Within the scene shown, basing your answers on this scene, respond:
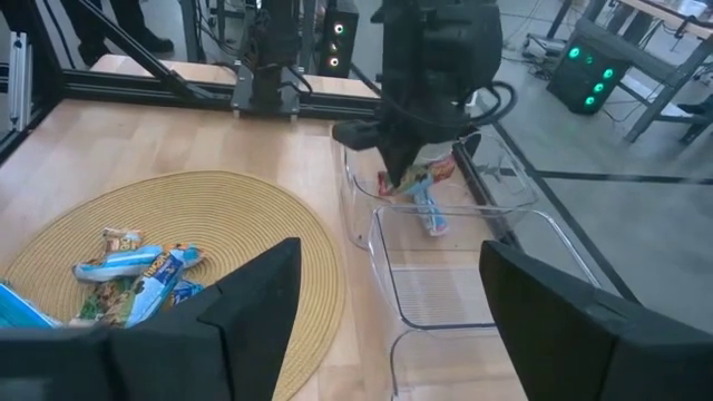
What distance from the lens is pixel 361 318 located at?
423 mm

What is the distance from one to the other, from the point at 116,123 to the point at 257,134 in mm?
233

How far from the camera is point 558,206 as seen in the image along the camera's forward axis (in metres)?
2.119

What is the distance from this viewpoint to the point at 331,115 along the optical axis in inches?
28.46

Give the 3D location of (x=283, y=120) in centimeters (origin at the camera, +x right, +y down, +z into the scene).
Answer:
(-14.0, -15.2, 69.5)

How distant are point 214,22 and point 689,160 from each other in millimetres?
3776

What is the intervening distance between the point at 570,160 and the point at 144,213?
9.075 feet

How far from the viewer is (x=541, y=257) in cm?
48.3

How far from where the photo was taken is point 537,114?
301.7cm

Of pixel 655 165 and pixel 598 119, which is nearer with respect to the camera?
pixel 655 165

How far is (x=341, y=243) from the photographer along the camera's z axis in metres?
0.501

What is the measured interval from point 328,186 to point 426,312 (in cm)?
24.8

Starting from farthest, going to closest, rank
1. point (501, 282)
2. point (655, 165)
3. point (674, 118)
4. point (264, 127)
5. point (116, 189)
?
point (674, 118) → point (655, 165) → point (264, 127) → point (116, 189) → point (501, 282)

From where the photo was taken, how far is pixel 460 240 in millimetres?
546

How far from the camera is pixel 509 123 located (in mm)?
2803

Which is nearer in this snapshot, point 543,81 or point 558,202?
point 558,202

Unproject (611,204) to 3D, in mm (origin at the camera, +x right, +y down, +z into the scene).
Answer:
(1597, 30, 2240)

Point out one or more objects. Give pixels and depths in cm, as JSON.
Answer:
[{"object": "blue bar", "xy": [431, 217], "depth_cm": 51.9}]
